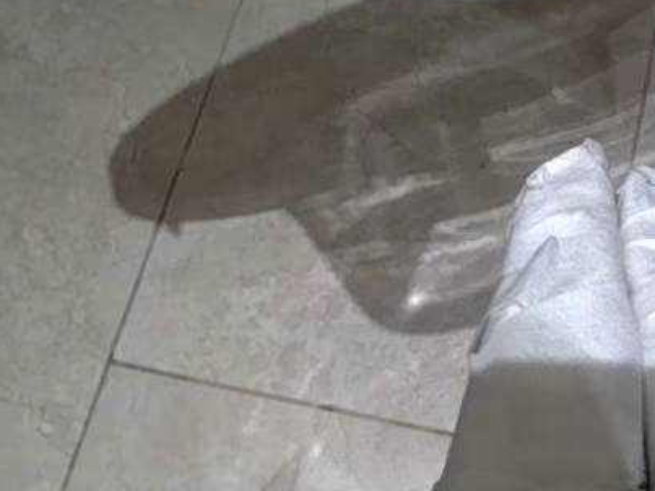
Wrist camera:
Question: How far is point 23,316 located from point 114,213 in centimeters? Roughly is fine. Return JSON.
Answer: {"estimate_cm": 10}

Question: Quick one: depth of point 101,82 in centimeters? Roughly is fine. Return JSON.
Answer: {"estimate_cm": 87}

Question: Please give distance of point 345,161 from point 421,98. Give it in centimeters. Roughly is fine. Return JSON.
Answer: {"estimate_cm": 8}

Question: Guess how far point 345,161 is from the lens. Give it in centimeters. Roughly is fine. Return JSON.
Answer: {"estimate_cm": 81}

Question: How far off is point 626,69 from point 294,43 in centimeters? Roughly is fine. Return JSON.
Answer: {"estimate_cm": 27}

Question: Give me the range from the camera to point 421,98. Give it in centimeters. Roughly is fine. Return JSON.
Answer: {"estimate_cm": 82}

